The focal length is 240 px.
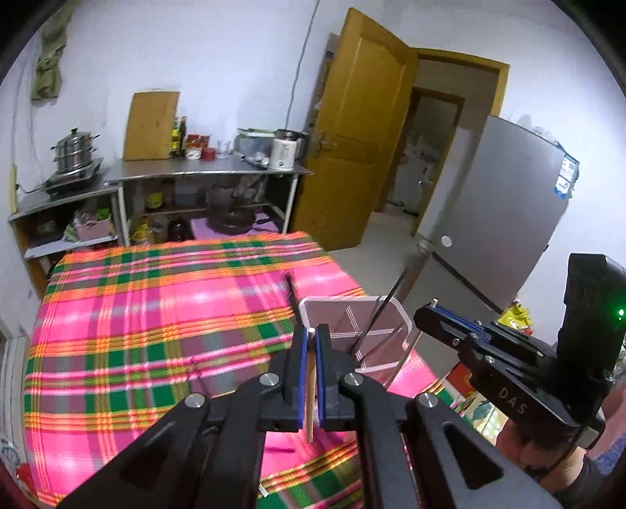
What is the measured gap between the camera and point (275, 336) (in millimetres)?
411

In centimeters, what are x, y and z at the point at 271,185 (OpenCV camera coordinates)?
(-27.8, -61.3, 168.4)

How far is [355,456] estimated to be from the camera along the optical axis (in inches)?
10.22

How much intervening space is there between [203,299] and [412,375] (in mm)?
420

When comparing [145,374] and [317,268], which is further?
[317,268]

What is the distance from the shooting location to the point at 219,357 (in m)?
0.34

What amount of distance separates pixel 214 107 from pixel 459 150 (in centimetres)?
254.6

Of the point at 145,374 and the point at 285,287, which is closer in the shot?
the point at 145,374

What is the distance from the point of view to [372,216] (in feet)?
10.45

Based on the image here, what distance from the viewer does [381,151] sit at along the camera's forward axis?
1735 mm

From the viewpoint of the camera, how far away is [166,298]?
1.323 ft

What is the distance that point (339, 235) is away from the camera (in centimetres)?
207.0

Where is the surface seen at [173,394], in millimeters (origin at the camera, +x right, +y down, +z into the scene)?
(-196, 180, 272)

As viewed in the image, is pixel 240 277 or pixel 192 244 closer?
pixel 240 277

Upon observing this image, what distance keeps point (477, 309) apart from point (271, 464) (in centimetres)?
108.0

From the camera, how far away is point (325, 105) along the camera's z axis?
1245 millimetres

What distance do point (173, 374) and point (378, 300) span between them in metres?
0.33
